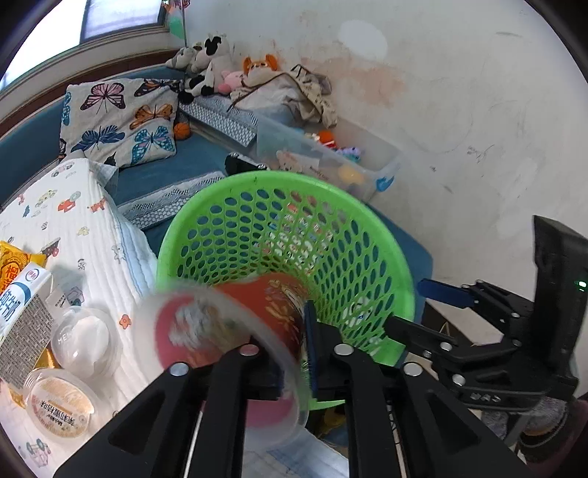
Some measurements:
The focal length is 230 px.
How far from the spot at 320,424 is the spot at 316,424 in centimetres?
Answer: Around 1.1 cm.
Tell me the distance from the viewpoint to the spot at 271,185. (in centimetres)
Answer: Maybe 29.0 cm.
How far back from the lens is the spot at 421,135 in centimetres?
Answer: It's about 59.1 cm away.
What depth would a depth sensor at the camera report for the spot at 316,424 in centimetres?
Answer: The camera is 36.2 cm from the spot at 316,424.
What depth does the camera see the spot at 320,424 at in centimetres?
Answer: 35.5 cm from the camera.
